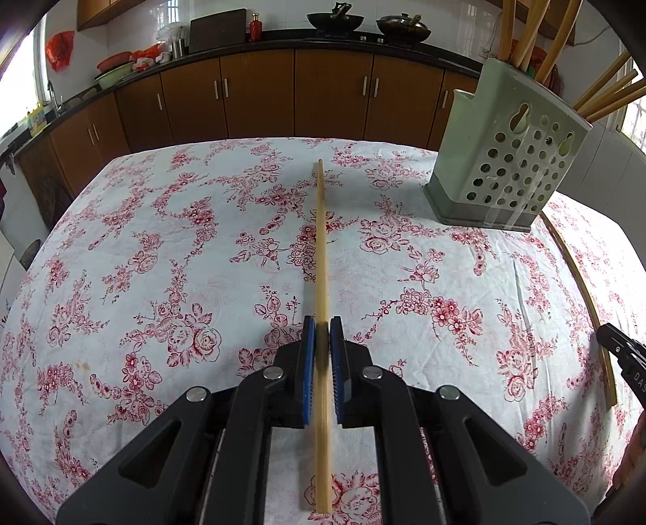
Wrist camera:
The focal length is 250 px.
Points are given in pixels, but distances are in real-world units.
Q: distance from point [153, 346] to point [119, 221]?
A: approximately 14.7cm
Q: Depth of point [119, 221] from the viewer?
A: approximately 17.9cm
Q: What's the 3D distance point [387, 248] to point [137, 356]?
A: approximately 17.8cm
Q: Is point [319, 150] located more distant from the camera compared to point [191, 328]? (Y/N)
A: Y
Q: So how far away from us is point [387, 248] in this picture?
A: approximately 17.0cm
